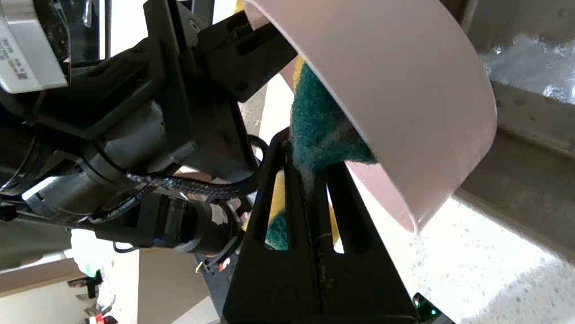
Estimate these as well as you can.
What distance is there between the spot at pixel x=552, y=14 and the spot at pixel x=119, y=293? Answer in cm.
Approx. 169.3 centimeters.
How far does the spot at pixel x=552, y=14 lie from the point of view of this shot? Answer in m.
Approx. 0.410 meters.
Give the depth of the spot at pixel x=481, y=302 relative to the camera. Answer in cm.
Approx. 29.3 centimeters.
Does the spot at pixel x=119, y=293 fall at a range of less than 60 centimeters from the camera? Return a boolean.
False
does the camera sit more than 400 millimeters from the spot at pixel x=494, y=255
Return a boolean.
False
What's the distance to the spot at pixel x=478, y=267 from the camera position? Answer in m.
Approx. 0.291 meters.
